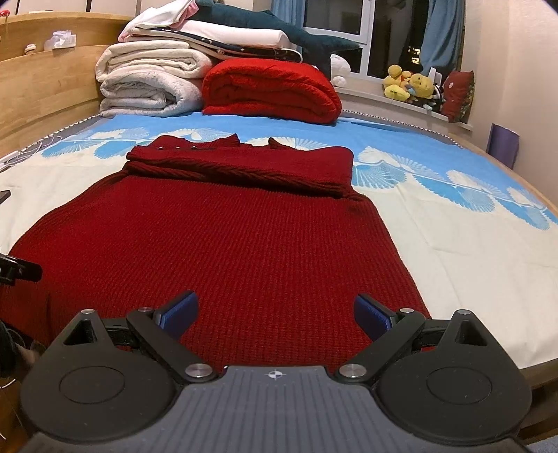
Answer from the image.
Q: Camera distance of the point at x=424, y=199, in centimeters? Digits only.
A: 46.5
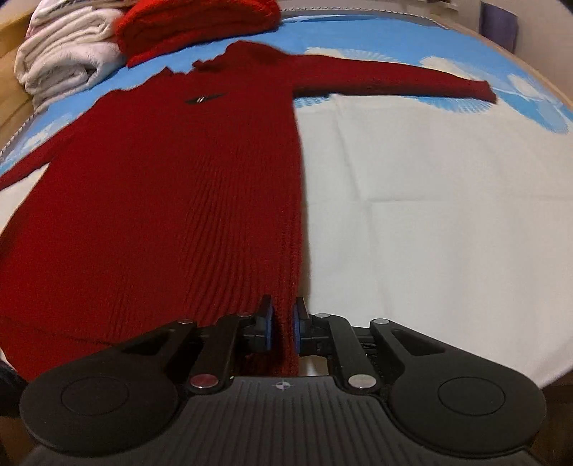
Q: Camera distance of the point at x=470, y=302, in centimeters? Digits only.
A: 17.1
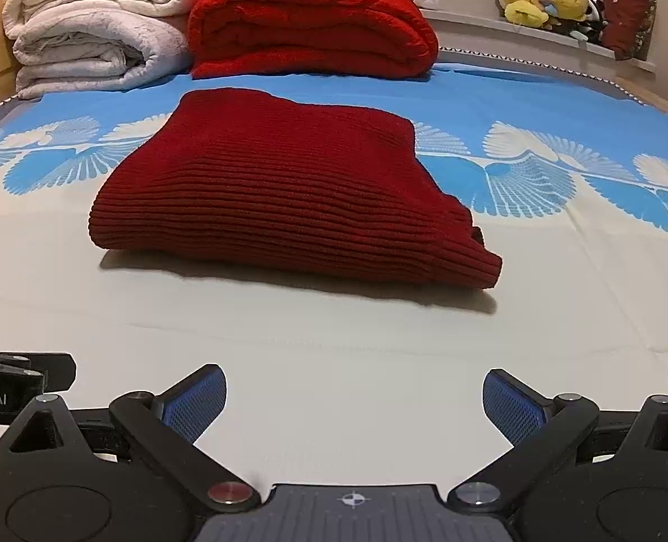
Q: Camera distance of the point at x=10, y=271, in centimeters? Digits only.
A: 31.8
